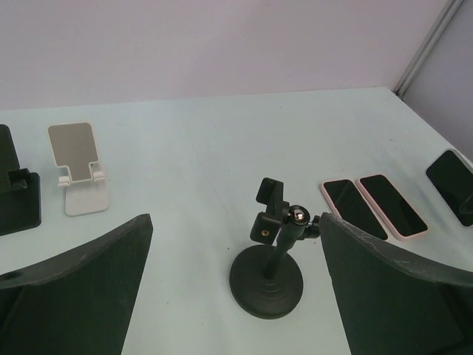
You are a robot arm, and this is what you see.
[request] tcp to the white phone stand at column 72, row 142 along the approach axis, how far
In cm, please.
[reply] 24.4
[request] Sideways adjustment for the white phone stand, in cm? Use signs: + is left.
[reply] 25.2
